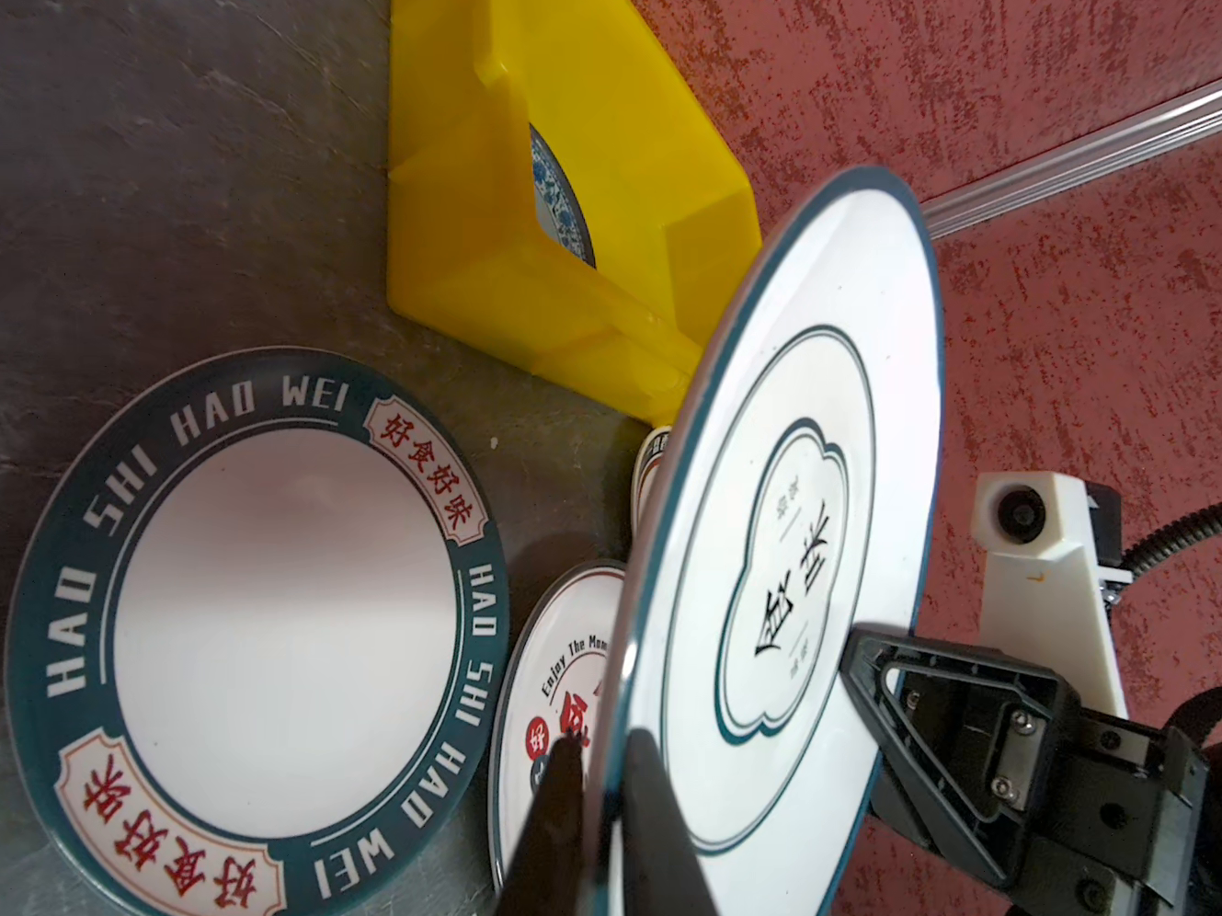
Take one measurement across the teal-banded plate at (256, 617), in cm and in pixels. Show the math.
True span ≈ 17.5 cm
Edge pixels: (15, 594), (497, 691)
Span in pixels = sqrt((497 - 15)^2 + (691 - 594)^2) = 492 px
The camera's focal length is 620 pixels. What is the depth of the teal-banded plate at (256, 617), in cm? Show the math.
Depth = focal length * true span / span in pixels = 620 * 17.5 / 492 = 22.1 cm
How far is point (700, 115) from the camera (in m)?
0.509
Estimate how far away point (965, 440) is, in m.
0.690
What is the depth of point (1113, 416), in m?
0.622
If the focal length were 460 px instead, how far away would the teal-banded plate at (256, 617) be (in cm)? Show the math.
Depth = focal length * true span / span in pixels = 460 * 17.5 / 492 = 16.4 cm
